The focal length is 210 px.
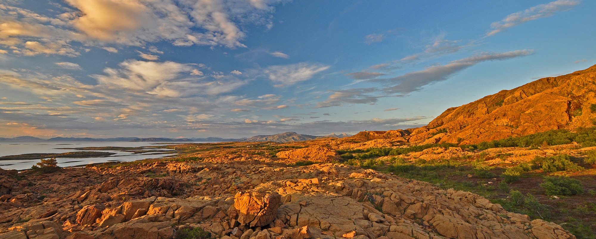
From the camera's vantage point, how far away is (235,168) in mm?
26328

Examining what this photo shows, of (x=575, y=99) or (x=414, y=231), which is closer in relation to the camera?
(x=414, y=231)

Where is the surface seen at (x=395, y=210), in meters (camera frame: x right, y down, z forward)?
(4.65, 4.35, 9.95)

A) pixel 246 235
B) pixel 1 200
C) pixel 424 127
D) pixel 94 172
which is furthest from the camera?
pixel 424 127

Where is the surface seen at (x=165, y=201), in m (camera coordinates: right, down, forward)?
(-5.63, 3.48, 8.86)

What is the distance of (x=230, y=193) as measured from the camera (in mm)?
14484

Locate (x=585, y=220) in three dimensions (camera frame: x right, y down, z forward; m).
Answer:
(13.93, 4.86, 10.09)

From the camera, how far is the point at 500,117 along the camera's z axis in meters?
43.0

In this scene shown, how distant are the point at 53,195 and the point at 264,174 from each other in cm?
1479

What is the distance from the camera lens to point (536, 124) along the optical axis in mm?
36062

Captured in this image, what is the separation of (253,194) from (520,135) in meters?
49.1

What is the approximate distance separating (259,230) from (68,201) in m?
12.4

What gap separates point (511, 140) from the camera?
33.8 m

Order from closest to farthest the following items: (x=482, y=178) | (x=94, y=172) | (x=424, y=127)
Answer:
(x=482, y=178)
(x=94, y=172)
(x=424, y=127)

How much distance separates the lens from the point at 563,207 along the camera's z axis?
1159cm

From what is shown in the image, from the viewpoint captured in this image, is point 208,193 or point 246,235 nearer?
point 246,235

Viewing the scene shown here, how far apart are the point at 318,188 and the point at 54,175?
1083 inches

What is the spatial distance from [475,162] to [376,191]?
20.9m

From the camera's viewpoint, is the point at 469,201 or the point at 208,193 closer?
the point at 469,201

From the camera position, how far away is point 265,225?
7.45m

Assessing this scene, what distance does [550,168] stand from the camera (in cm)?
1814

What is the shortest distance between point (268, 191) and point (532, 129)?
48.3 m

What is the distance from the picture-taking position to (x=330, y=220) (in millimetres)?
7855
